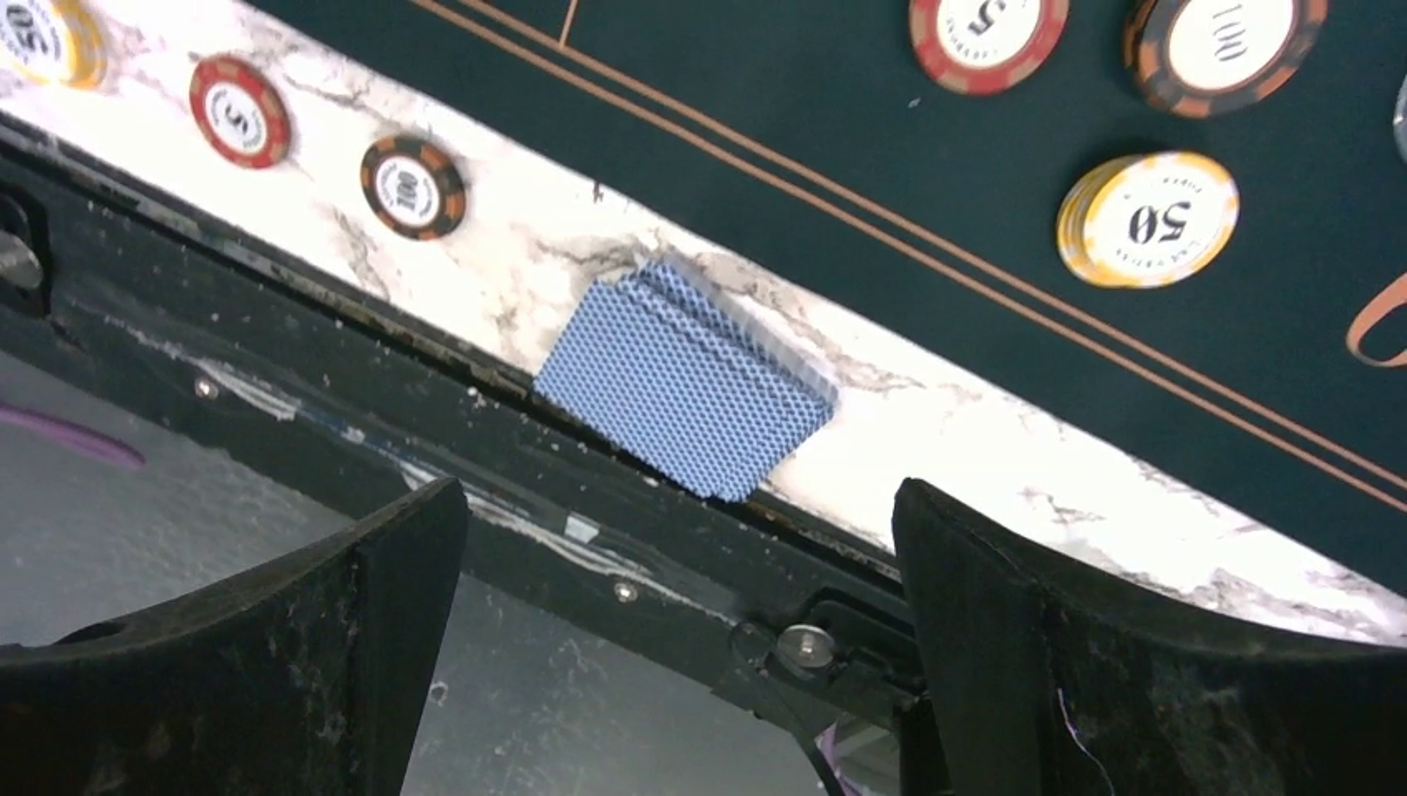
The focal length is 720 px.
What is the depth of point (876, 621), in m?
0.35
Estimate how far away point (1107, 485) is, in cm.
28.4
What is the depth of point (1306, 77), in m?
0.20
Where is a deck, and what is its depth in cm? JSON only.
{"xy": [689, 395], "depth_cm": 28.0}
